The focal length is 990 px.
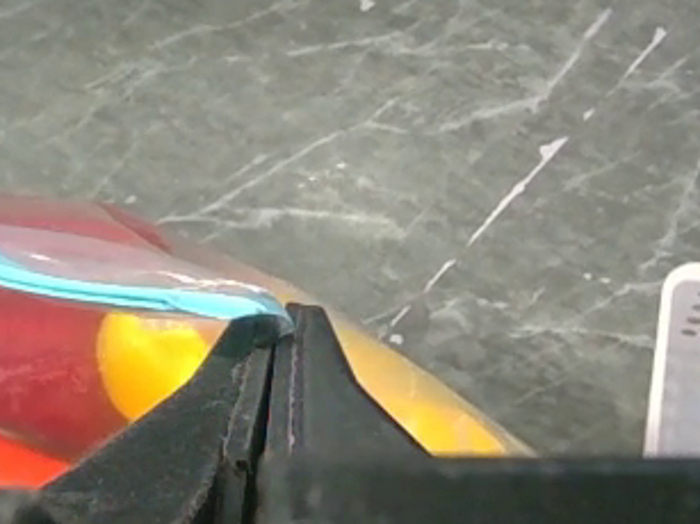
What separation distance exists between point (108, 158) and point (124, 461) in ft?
2.037

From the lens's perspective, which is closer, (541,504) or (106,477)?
(541,504)

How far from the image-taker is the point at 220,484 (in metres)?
0.081

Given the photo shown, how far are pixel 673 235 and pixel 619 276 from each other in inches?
1.76

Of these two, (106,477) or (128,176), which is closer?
(106,477)

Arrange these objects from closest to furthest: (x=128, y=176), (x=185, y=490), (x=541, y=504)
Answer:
1. (x=541, y=504)
2. (x=185, y=490)
3. (x=128, y=176)

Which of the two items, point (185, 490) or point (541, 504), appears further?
point (185, 490)

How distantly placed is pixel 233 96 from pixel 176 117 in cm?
4.3

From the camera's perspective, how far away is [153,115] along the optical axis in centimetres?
69.3

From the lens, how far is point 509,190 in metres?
0.639

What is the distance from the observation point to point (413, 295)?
0.614 metres

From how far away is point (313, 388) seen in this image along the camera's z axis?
10.5 centimetres

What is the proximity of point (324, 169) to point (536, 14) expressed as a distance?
0.626 ft

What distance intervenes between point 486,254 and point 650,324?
0.106m

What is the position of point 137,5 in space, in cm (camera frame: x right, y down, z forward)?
(-16.2, -19.5, 73.8)

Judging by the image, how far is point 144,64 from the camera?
0.713 meters

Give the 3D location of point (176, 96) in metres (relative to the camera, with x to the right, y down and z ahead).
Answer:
(-0.124, -0.118, 0.697)

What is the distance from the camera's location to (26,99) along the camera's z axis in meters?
0.710

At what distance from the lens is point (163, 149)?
0.679m

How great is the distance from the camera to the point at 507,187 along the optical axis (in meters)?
0.639

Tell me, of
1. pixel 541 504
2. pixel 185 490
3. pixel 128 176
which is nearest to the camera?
pixel 541 504

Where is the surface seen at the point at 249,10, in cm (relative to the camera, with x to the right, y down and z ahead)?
(-7.5, -18.7, 72.4)

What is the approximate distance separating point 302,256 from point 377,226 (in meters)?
0.052
